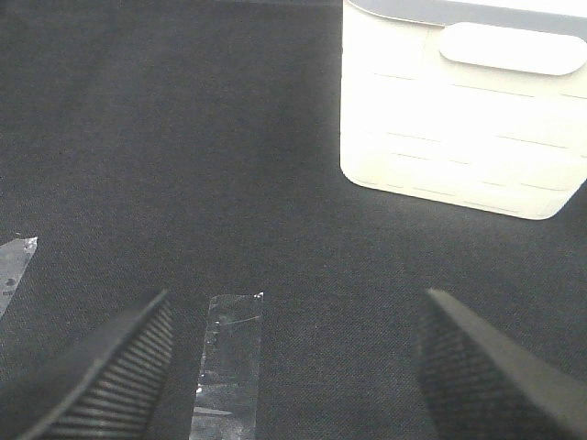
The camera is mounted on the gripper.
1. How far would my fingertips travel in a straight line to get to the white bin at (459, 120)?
~11.0 in.
